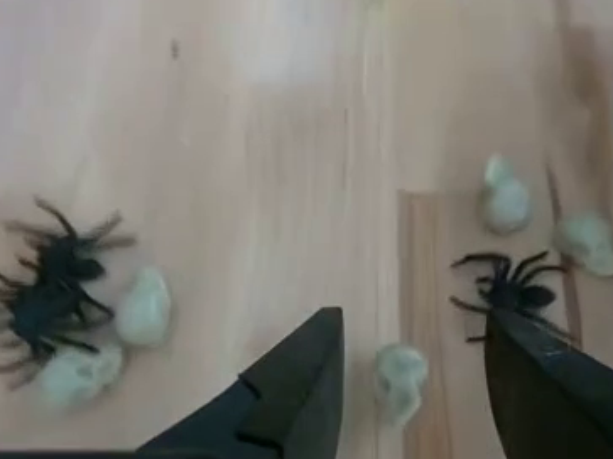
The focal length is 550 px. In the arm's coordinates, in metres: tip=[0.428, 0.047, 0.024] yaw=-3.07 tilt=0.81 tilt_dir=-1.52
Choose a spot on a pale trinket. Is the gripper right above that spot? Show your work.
Pale trinket: pixel (399, 383)
Where the gripper would land: (416, 368)
Offset right in the picture: about -0.003 m
Offset up in the picture: about -0.004 m
Picture right, in the arm's axes = (cos(yaw), sin(yaw)) = (cos(-3.07), sin(-3.07)) = (-0.997, -0.072)
Picture up, in the arm's axes = (-sin(yaw), cos(yaw)) = (0.072, -0.997)
Move = offset right * picture right + offset up * picture up = -0.003 * (-0.997, -0.072) + (-0.004) * (0.072, -0.997) = (0.003, 0.004) m
New position = tip + move = (0.428, 0.047) + (0.003, 0.004) = (0.431, 0.051) m
Distance to move = sqrt(0.003^2 + 0.004^2) = 0.005 m
Lined up (within 0.02 m)? 0.005 < 0.02, so yes
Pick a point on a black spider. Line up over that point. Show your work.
Black spider: pixel (514, 289)
Where the gripper would land: (416, 368)
Offset right in the picture: about 0.027 m
Offset up in the picture: about 0.021 m
Picture right, in the arm's axes = (cos(yaw), sin(yaw)) = (cos(-3.07), sin(-3.07)) = (-0.997, -0.072)
Picture up, in the arm's axes = (-sin(yaw), cos(yaw)) = (0.072, -0.997)
Move = offset right * picture right + offset up * picture up = 0.027 * (-0.997, -0.072) + 0.021 * (0.072, -0.997) = (-0.025, -0.023) m
New position = tip + move = (0.428, 0.047) + (-0.025, -0.023) = (0.403, 0.024) m
Distance to move = sqrt((-0.025)^2 + (-0.023)^2) = 0.034 m
Lined up already (within 0.02 m)? 0.034 >= 0.02, so no
